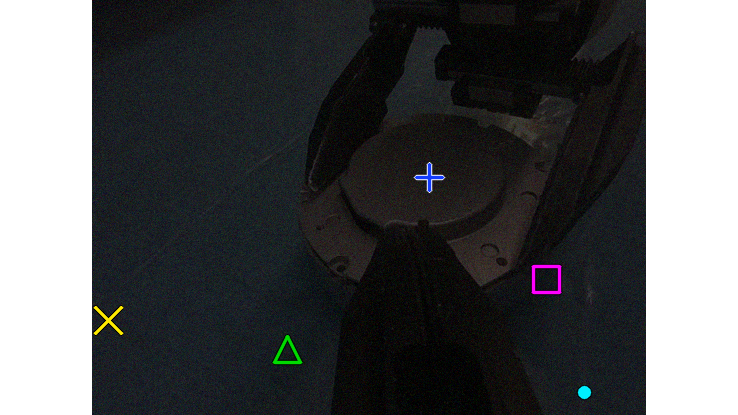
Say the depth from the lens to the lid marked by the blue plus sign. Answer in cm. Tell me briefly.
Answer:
It's about 11.5 centimetres away.
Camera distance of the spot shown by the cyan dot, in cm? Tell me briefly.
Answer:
10.6 centimetres.
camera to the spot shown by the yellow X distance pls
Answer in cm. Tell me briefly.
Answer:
About 13.4 centimetres from the camera.
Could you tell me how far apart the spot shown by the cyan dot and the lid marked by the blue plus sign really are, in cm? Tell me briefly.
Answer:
8.5 centimetres or so.
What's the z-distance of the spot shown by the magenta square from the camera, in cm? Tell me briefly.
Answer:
Maybe 13.5 centimetres.
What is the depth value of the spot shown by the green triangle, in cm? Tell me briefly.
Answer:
The depth is 12.1 centimetres.
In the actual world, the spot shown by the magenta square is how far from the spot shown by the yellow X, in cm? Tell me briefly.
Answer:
Approximately 17.6 centimetres.
